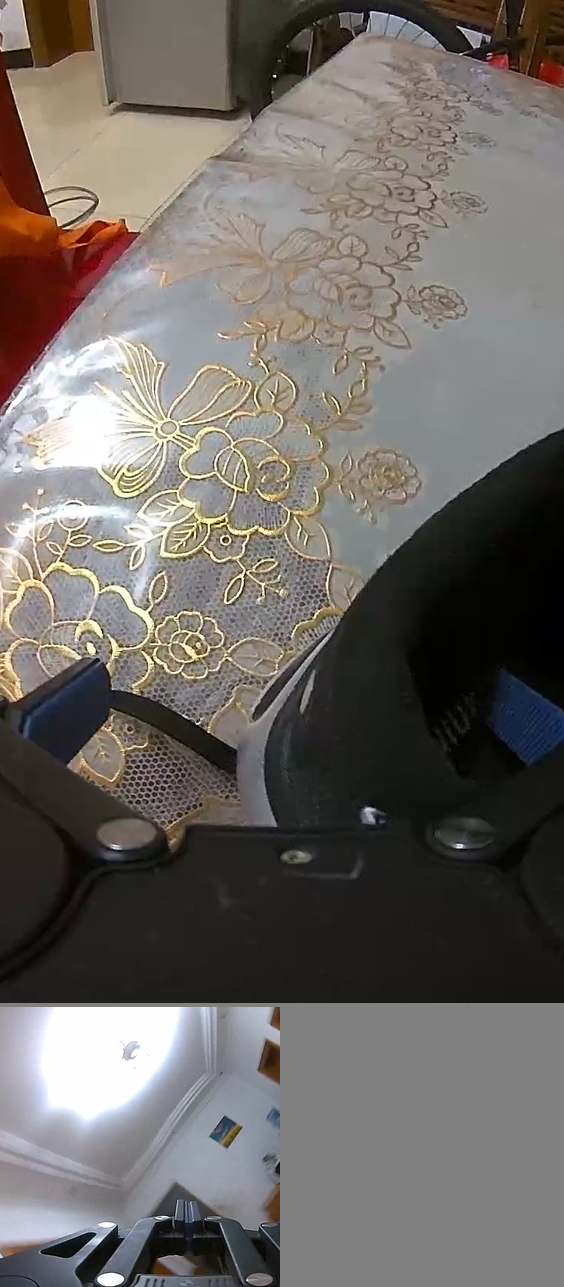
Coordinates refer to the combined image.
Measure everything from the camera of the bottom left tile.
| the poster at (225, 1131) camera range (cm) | 405.0 |
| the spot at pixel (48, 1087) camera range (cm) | 204.4 |
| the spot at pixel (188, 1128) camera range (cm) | 428.0 |
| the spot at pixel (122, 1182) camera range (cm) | 429.6 |
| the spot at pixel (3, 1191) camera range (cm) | 213.7 |
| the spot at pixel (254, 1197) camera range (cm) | 366.2 |
